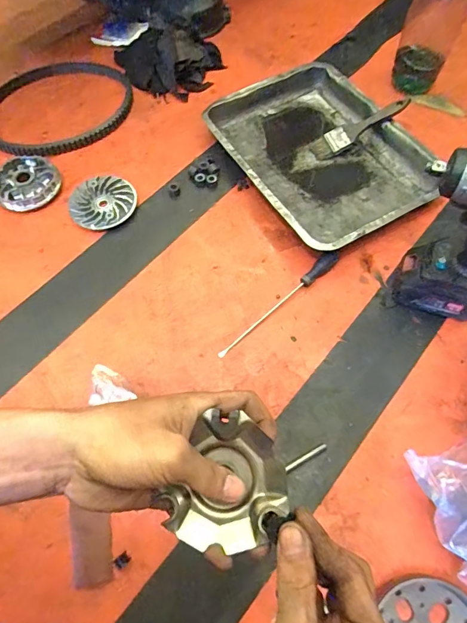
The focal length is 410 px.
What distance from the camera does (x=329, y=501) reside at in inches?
19.83

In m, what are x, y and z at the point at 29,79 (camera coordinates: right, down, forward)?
(-0.427, -0.484, 0.858)

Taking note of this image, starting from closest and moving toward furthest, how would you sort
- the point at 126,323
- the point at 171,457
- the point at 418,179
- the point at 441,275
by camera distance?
the point at 171,457, the point at 441,275, the point at 126,323, the point at 418,179

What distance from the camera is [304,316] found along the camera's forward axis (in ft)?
2.02

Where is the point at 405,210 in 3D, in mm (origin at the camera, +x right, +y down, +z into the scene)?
(268, -158, 640)

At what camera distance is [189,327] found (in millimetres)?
613

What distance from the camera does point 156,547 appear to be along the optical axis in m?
0.48

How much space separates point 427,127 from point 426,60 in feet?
0.46

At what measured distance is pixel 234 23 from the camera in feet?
3.14

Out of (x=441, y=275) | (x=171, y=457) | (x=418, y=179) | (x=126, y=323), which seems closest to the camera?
(x=171, y=457)

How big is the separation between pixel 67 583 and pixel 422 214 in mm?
737

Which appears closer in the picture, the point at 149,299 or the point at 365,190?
the point at 149,299

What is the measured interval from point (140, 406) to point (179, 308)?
372 millimetres

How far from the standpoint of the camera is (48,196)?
70.9cm

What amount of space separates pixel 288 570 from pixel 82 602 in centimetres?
35.1

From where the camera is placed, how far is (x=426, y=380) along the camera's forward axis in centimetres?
57.1

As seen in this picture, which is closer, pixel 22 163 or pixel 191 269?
pixel 191 269

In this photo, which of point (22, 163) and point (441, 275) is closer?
point (441, 275)

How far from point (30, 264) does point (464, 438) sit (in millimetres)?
678

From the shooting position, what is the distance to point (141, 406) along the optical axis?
258mm

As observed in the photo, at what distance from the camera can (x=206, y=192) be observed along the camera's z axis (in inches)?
28.71

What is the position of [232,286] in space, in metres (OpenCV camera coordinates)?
(-0.001, -0.039, 0.642)

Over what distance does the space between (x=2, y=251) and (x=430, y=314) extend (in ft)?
2.23
